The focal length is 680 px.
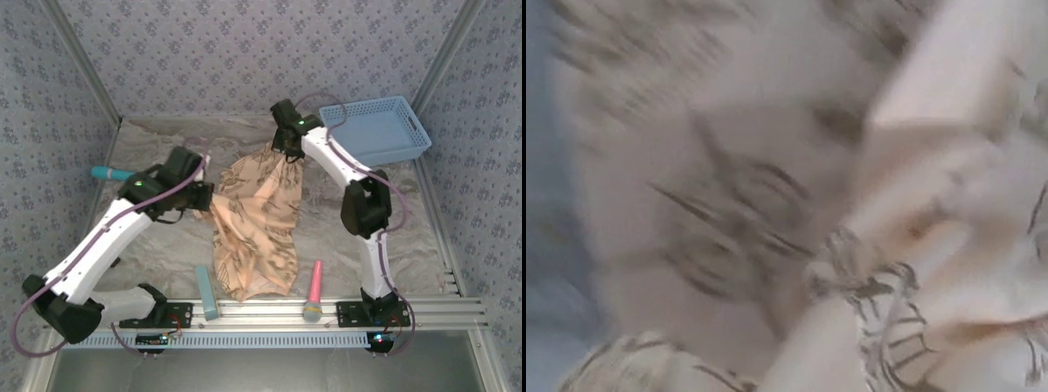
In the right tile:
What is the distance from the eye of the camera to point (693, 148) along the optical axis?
340 mm

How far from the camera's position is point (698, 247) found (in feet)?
1.08

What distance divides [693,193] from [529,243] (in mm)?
83

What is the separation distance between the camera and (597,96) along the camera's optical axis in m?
0.34

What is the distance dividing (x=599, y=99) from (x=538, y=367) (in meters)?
0.14

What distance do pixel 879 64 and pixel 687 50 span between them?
0.324 feet

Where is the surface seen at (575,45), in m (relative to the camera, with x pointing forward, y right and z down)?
(0.343, -0.107, -0.076)

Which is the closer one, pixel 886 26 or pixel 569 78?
pixel 569 78

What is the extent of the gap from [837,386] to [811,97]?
0.682ft

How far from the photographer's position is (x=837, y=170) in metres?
0.35

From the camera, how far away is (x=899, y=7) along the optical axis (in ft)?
1.24

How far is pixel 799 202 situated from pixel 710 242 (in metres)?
0.05

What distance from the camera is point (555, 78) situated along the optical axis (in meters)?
0.34

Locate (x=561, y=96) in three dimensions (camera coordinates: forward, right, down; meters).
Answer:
(0.335, -0.112, -0.050)

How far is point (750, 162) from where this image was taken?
1.124ft

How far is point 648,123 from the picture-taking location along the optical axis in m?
0.34

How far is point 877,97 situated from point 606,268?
160 mm

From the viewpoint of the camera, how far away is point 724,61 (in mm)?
351

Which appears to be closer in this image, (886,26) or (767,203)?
(767,203)

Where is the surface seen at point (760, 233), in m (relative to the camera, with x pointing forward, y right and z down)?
(0.337, -0.013, 0.019)
